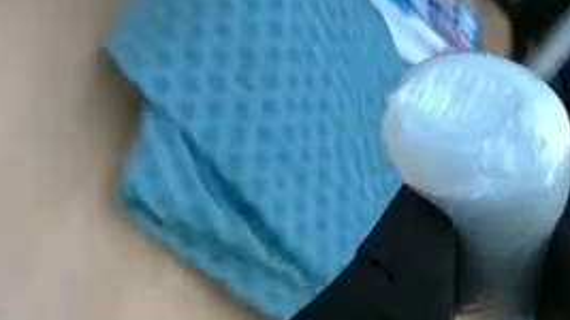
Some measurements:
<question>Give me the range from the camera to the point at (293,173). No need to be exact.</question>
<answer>0.46 m</answer>
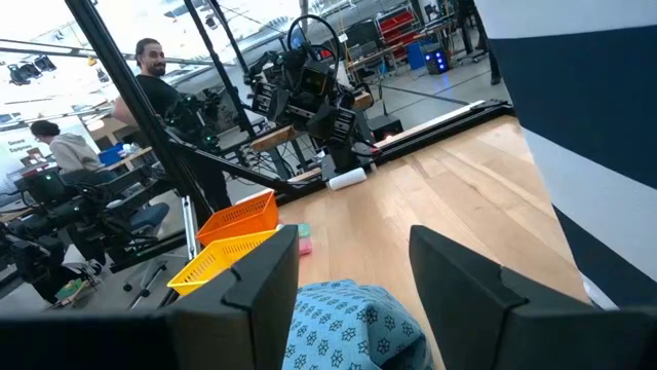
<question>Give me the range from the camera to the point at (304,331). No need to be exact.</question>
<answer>0.29 m</answer>
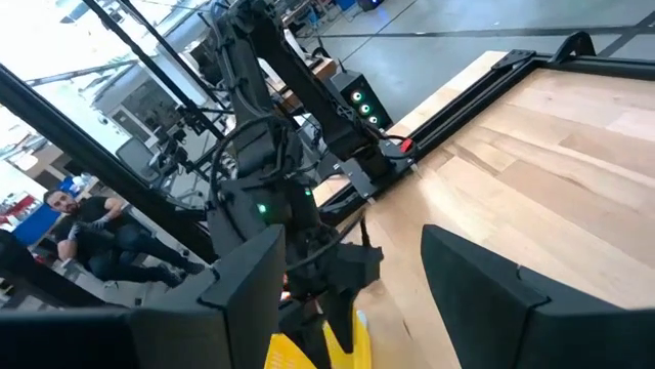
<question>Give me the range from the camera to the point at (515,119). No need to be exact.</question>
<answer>0.58 m</answer>
